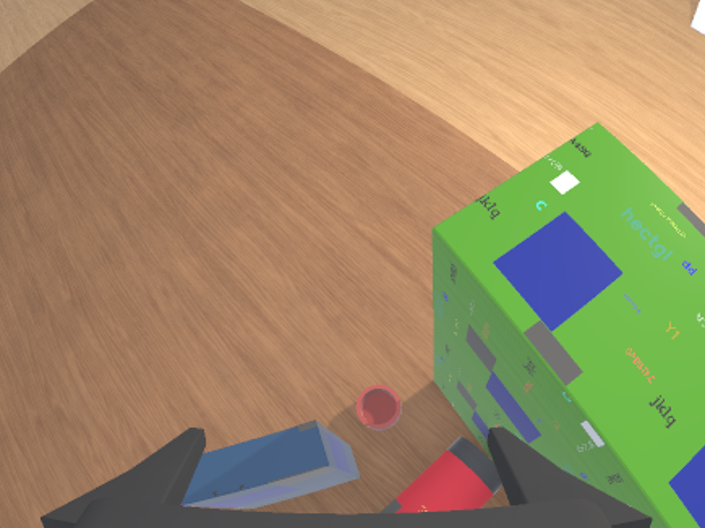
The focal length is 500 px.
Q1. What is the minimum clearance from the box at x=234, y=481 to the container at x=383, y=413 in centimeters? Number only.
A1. 2.1

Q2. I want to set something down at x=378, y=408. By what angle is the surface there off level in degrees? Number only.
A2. 0

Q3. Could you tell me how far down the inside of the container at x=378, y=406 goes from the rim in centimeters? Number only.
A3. 1.3

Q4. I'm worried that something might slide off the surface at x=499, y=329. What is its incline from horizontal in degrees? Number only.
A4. 90

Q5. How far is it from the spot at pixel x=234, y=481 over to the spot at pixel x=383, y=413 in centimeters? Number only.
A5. 16.3

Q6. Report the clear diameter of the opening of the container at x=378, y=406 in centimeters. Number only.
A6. 3.0

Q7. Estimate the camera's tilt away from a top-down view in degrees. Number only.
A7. 29

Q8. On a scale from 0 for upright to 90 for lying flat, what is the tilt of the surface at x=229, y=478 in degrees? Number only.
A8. 90

